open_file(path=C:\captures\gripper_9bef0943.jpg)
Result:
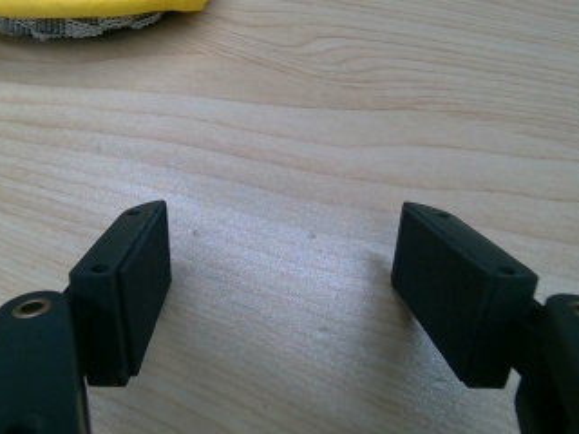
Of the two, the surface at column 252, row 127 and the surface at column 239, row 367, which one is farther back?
the surface at column 252, row 127
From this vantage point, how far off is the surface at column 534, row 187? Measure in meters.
0.132 m
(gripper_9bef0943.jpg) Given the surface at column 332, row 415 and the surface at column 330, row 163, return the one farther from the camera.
the surface at column 330, row 163
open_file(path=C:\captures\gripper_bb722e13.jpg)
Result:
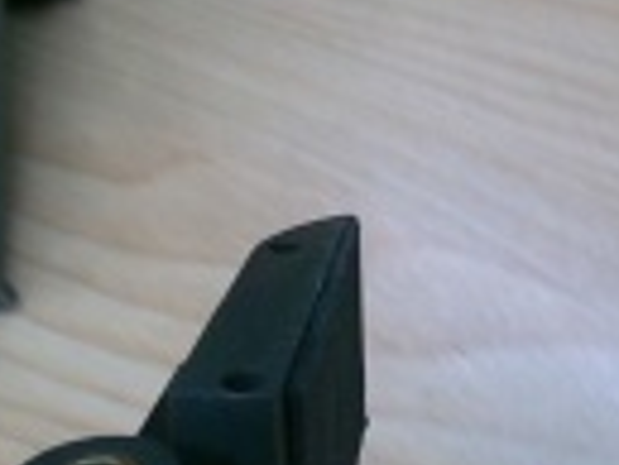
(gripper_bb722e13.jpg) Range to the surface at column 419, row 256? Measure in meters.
0.198 m
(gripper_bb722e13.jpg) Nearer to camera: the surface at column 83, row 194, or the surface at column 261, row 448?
the surface at column 261, row 448
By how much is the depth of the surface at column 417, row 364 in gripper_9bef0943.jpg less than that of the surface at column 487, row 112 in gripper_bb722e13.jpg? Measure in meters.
0.111 m
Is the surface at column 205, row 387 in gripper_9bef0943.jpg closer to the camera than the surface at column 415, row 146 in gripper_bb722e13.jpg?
yes
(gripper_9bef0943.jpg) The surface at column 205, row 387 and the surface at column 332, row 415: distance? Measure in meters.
0.031 m
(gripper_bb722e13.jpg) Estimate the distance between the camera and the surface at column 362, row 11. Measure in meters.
0.239 m
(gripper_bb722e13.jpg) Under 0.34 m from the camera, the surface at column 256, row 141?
yes
